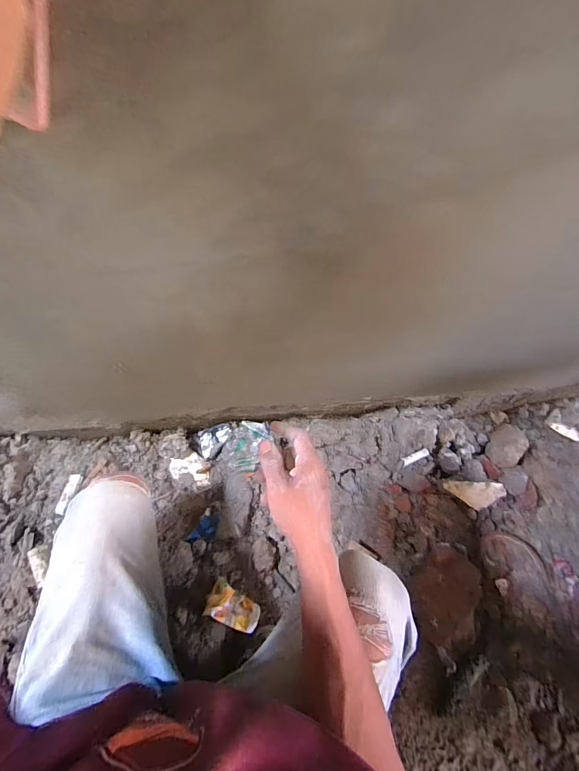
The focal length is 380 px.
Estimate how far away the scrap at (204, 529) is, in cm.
78.4
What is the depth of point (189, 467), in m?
0.857
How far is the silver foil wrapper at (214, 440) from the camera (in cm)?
86.1
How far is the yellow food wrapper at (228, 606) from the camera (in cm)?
69.4
